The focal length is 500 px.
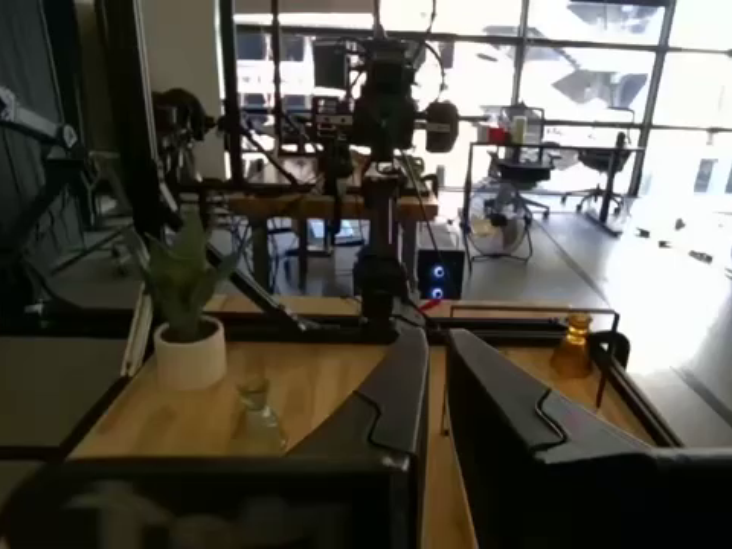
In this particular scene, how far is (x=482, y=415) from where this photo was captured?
0.255 ft

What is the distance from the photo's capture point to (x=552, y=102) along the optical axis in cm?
427.9

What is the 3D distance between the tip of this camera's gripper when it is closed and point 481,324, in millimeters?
811

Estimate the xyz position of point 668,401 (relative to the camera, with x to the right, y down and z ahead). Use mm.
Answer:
(1343, 564, 2101)

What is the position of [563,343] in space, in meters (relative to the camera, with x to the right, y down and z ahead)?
(0.332, 0.116, 0.809)

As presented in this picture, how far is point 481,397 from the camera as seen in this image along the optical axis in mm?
78

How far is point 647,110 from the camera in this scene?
4.220m

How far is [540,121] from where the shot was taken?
4221mm

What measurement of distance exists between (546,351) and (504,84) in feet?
13.031

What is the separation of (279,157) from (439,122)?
6.327ft

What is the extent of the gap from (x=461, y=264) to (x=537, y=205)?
2.502m

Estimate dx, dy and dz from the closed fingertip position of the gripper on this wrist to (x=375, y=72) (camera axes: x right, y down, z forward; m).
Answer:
(-0.005, -0.264, 0.493)

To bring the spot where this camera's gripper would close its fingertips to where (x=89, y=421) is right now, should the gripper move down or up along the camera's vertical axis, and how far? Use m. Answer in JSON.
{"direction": "down", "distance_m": 0.171}

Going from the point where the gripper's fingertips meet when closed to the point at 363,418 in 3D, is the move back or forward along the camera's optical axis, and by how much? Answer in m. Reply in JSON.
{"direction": "back", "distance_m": 0.041}

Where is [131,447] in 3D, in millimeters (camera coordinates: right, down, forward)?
(-279, 207, 612)

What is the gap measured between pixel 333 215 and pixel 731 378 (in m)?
2.071

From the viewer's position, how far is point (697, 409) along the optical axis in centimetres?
205.7

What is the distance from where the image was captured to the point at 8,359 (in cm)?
258.0

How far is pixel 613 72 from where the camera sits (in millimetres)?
4168

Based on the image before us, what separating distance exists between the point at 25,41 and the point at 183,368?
3.406 metres

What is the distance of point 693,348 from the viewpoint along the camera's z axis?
8.419 ft

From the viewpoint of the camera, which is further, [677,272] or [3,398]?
[677,272]

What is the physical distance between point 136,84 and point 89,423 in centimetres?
45.3

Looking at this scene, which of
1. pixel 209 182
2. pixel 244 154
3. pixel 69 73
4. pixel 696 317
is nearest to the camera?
pixel 209 182

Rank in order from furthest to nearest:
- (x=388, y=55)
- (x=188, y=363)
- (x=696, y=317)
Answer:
(x=696, y=317), (x=188, y=363), (x=388, y=55)

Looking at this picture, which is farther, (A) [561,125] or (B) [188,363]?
(A) [561,125]

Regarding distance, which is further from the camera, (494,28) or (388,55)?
(494,28)
